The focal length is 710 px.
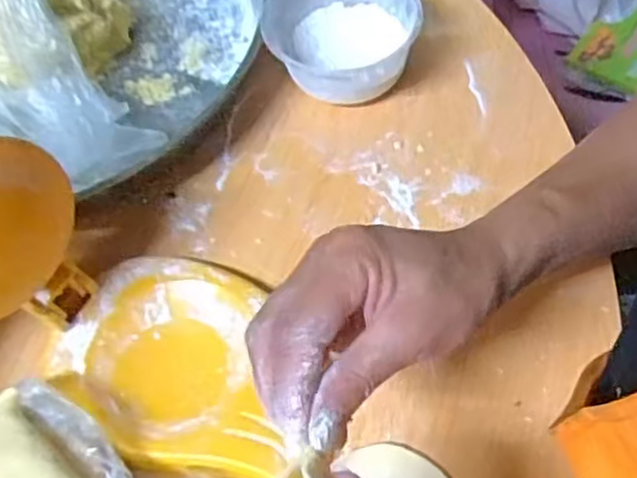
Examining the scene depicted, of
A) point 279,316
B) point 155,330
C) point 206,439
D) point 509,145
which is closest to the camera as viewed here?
point 279,316

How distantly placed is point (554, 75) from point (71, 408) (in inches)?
33.60

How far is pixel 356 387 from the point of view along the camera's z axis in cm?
28.8

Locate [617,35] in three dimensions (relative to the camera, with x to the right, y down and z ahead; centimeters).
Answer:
(45.6, -31.1, 101.8)

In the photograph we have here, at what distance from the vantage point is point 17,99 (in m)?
0.542

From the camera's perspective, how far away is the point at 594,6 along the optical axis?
104.8 centimetres

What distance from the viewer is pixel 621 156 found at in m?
0.359

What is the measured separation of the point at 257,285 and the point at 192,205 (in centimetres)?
8.5

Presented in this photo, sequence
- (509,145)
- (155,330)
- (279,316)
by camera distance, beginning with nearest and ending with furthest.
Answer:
(279,316) < (155,330) < (509,145)

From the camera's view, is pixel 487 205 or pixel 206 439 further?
pixel 487 205

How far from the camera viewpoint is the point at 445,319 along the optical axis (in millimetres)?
294

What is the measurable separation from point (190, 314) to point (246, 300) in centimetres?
3.7

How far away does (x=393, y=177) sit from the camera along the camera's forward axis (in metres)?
0.501

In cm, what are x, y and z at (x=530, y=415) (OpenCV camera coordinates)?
(12.4, 10.3, 41.0)

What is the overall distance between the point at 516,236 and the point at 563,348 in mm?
133

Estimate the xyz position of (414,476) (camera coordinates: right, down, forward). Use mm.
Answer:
(54, 130, 399)

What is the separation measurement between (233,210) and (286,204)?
0.037 metres

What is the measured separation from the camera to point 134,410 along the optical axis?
43.4 cm

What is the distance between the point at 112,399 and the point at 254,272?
110 mm

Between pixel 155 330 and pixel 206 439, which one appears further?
pixel 155 330

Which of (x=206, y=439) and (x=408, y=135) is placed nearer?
(x=206, y=439)

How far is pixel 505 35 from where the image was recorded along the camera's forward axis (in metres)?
0.562

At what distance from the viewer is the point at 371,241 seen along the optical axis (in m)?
0.301
